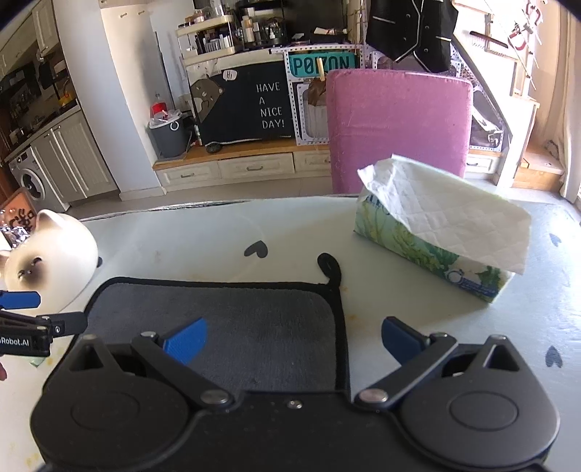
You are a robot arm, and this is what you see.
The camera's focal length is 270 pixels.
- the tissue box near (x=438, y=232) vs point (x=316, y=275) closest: The tissue box near (x=438, y=232).
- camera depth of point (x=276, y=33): 110.8 cm.
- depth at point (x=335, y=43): 113.0 cm.
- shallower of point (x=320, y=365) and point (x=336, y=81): Point (x=320, y=365).
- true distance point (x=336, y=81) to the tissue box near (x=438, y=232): 109.9 cm.
